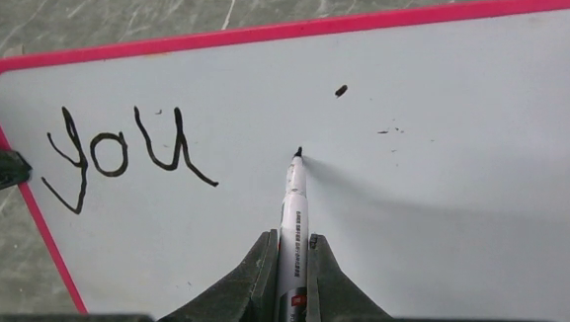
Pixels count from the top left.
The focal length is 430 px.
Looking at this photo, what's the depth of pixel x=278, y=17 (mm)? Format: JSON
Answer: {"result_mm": 409}
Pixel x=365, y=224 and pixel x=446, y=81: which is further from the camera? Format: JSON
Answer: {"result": "pixel x=365, y=224"}
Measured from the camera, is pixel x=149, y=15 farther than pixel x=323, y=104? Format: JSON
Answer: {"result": true}
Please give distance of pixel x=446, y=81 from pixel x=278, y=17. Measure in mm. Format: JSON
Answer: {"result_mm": 266}
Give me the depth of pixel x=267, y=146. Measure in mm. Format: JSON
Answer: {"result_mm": 204}
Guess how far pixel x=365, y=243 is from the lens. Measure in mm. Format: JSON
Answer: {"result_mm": 205}
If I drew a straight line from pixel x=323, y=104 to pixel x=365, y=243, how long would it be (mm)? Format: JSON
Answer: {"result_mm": 70}
